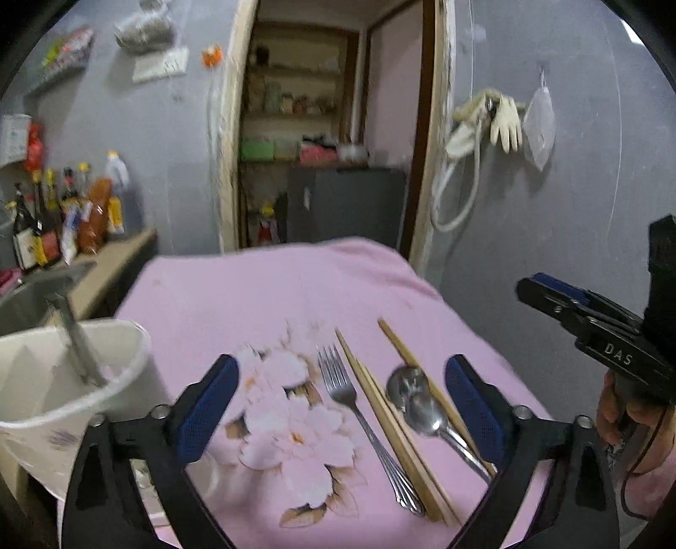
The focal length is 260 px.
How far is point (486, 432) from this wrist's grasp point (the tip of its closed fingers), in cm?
8.2

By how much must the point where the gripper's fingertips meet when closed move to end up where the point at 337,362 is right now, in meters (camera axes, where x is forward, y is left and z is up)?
(0.129, 0.002, -0.045)

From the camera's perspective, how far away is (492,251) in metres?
0.78

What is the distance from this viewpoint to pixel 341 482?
14.6 cm

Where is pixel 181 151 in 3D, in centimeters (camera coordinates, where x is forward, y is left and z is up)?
(55.1, 43.9, 37.1)

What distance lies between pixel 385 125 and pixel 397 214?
627mm

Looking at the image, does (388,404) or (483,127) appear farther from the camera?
(483,127)

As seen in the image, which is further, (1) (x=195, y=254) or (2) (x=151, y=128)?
(1) (x=195, y=254)

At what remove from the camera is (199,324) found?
282 mm

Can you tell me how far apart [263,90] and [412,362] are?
2.08 metres

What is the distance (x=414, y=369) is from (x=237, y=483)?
0.580 ft

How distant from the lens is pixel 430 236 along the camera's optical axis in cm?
95.9

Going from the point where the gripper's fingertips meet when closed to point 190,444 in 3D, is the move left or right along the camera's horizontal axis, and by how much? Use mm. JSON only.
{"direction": "left", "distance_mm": 47}

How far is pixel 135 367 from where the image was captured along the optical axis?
70 mm

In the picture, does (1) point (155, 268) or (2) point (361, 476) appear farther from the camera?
(1) point (155, 268)

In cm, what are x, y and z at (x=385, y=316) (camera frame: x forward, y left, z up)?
(33.3, -5.9, -4.1)

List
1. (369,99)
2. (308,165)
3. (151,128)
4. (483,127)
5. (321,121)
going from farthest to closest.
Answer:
1. (321,121)
2. (369,99)
3. (308,165)
4. (483,127)
5. (151,128)

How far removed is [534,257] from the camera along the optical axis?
62.0 cm

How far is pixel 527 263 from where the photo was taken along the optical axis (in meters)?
0.65

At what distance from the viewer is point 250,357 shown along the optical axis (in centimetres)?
24.8

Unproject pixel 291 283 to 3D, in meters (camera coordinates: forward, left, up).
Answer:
(0.381, 0.071, 0.003)

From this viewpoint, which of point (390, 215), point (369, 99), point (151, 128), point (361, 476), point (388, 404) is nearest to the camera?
point (361, 476)

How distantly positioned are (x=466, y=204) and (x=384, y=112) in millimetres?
987

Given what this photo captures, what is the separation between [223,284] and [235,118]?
538 mm

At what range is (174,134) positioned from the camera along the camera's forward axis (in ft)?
1.70

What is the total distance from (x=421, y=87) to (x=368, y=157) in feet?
2.96

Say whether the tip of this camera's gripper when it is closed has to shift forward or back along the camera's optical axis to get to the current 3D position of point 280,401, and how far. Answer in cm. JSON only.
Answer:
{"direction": "forward", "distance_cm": 7.5}
